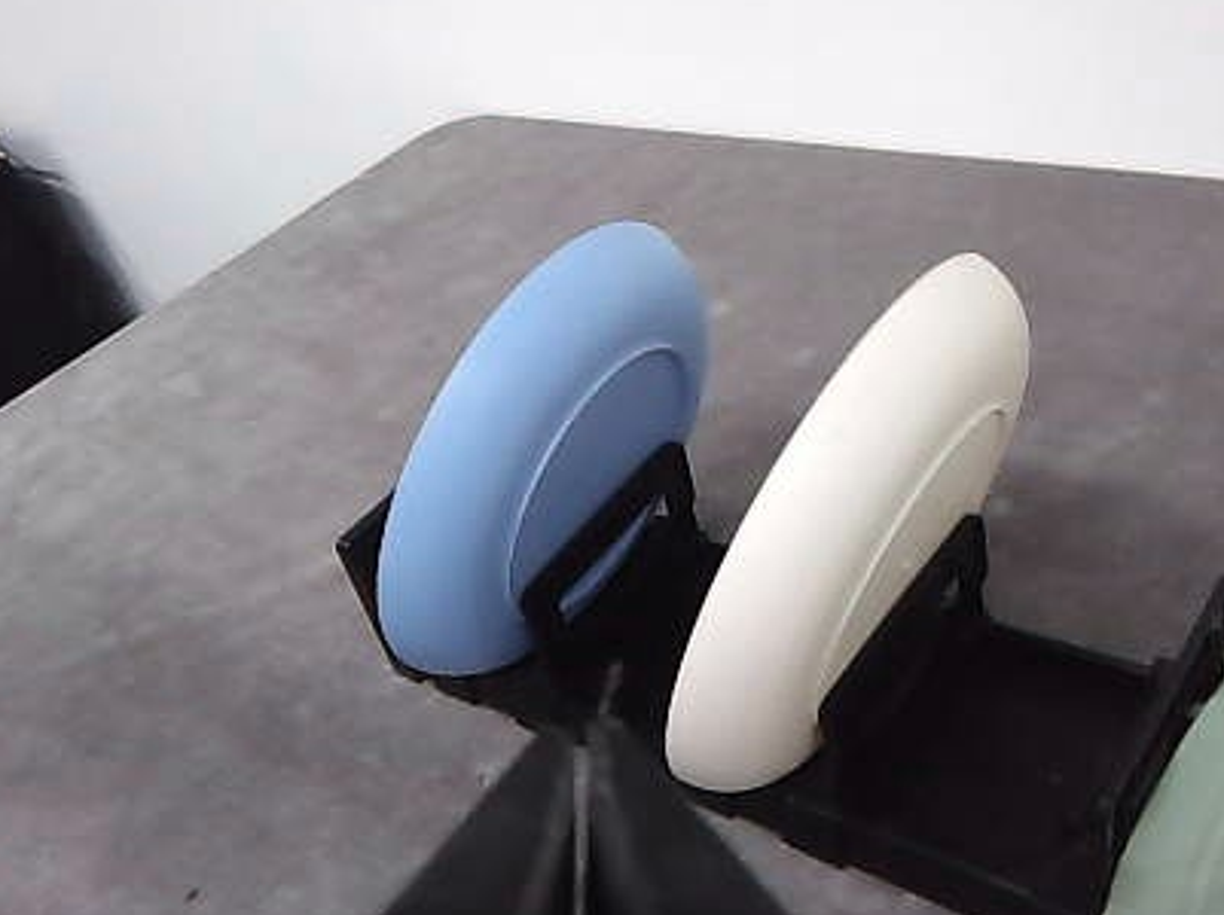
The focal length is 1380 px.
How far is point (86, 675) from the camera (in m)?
0.682
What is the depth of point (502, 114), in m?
1.133
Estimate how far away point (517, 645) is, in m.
0.544
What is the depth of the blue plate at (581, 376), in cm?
52.2
